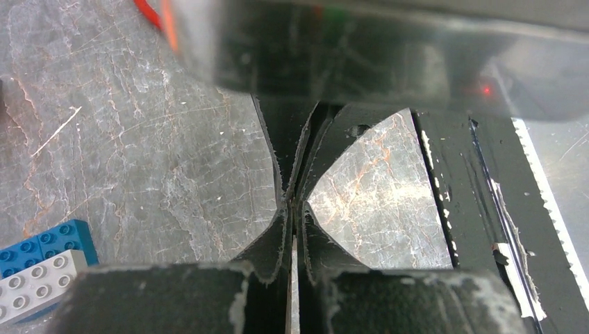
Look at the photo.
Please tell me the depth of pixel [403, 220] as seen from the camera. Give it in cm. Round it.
Depth: 31 cm.
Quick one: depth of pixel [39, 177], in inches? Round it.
12 in from the camera.
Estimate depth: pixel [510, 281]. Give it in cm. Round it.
It's roughly 29 cm from the lens.
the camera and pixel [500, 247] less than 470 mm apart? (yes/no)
yes
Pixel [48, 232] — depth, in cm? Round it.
Roughly 26 cm.
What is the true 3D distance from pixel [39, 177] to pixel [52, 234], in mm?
Estimated: 72 mm.
